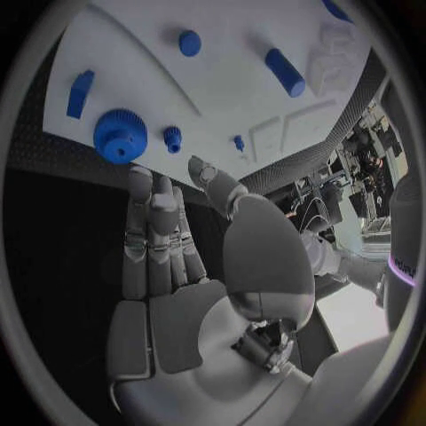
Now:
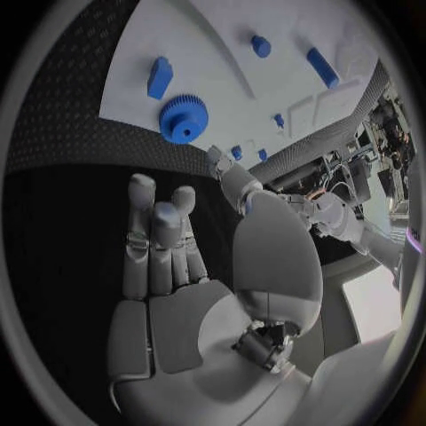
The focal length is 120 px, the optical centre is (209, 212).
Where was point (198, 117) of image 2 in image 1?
[134, 135]
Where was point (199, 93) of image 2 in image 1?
[134, 108]
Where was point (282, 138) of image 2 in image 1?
[246, 162]
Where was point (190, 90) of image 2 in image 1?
[125, 105]
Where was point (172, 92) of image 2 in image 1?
[104, 107]
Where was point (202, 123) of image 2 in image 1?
[140, 142]
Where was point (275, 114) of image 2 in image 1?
[234, 136]
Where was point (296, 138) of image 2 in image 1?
[263, 164]
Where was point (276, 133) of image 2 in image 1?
[238, 157]
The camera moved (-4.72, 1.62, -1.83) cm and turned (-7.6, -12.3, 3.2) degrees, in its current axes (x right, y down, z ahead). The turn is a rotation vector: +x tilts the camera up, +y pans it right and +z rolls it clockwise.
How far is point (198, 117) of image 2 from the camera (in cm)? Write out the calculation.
Match in image 1: (134, 135)
Lens distortion: too large to triangulate
Estimated depth ≈ 12.1 cm
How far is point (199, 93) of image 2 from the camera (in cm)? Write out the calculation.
Match in image 1: (134, 108)
Lens distortion: too large to triangulate
Estimated depth ≈ 10.7 cm
